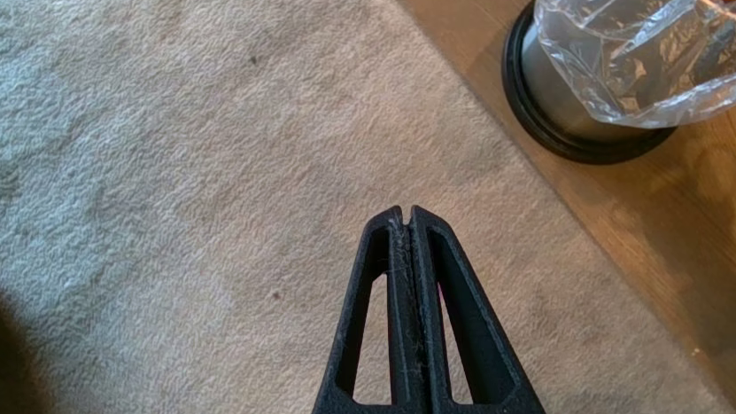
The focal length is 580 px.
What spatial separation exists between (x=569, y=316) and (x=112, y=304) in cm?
52.7

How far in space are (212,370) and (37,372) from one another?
0.20 meters

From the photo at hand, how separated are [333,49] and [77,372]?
18.93 inches

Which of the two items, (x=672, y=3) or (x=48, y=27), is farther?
(x=48, y=27)

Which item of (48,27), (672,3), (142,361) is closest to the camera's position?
(672,3)

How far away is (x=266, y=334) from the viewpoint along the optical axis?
65.6 cm

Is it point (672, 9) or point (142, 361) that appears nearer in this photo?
point (672, 9)

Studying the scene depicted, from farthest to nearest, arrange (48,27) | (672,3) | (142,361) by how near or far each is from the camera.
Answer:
(48,27), (142,361), (672,3)

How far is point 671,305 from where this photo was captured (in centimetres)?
68.6

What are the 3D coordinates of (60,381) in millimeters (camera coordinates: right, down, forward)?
(-348, 197, 635)

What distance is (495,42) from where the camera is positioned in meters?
0.74

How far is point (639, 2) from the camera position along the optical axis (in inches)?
16.85

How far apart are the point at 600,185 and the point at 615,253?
84mm

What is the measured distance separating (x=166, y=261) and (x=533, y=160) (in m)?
0.45

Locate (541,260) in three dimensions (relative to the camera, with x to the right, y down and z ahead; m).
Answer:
(0.203, 0.064, 0.687)

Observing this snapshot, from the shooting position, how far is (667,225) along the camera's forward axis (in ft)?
2.31

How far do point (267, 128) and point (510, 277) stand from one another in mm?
336

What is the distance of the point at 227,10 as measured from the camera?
2.389 feet

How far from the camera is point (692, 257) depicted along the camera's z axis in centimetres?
69.8

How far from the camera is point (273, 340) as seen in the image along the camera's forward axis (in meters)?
0.66

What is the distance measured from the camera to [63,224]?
0.67 meters

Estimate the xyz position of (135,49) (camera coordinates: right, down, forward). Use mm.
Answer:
(-281, -188, 713)
